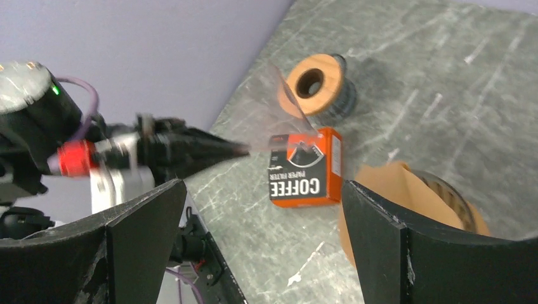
How far should the hand move laterally to line up with the brown paper coffee filter at [422, 193], in cm?
right 13.6 cm
Compute the distance along the gripper's forward axis from the finger tips to the brown paper coffee filter at [422, 193]. Answer in cm.
4.4 cm
